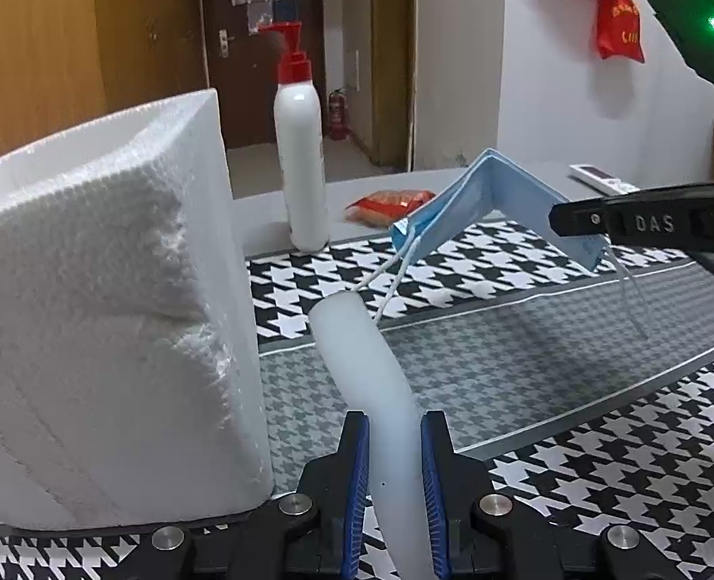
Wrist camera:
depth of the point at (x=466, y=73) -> 140.5 cm.
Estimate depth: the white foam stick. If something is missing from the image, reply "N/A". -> 12.9 cm.
